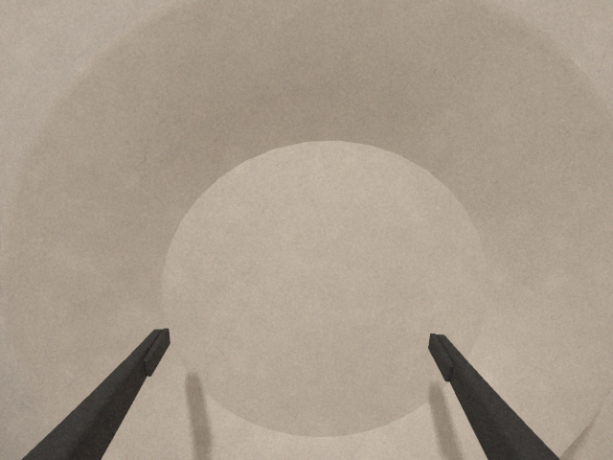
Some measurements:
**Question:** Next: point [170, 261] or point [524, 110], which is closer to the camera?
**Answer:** point [524, 110]

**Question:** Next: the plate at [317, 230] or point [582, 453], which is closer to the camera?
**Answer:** the plate at [317, 230]

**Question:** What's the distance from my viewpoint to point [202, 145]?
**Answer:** 125 mm

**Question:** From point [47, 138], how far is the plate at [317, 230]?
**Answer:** 91 mm

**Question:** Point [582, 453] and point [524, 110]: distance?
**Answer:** 170 mm

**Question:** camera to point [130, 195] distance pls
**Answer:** 128 mm

